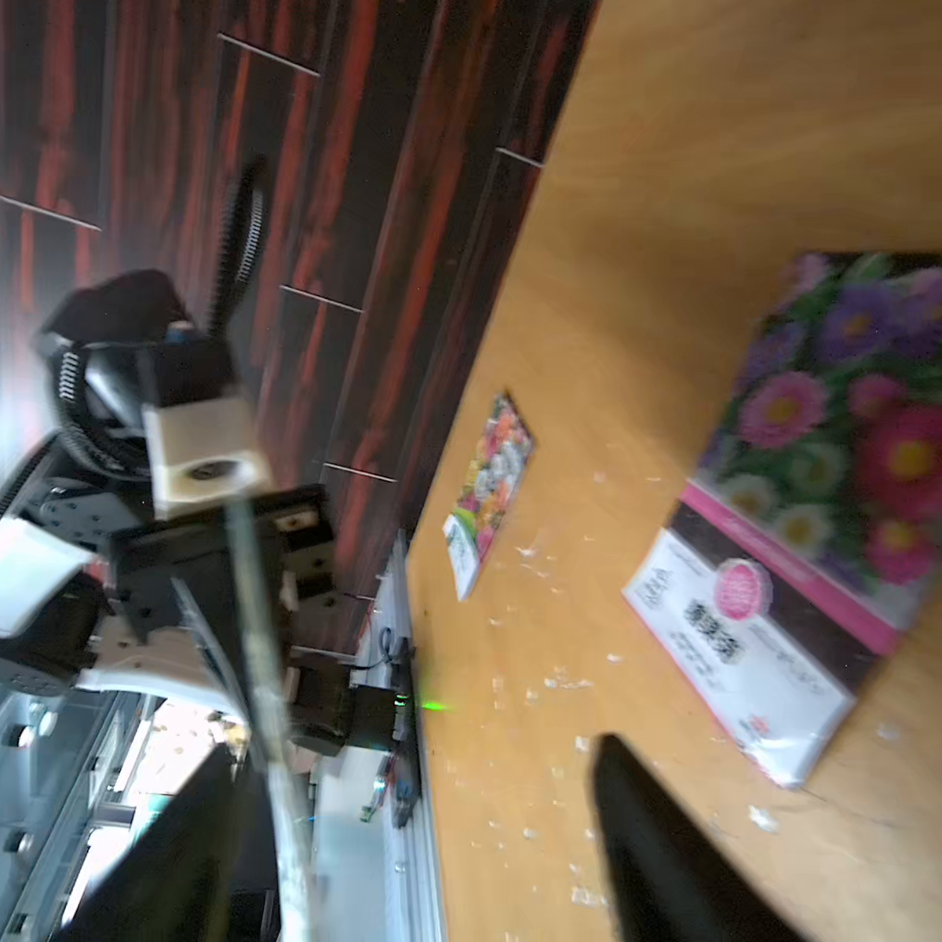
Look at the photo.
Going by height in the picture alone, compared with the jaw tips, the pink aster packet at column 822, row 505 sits higher.
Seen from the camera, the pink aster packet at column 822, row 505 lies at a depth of 194 mm.
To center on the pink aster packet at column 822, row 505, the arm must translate right.
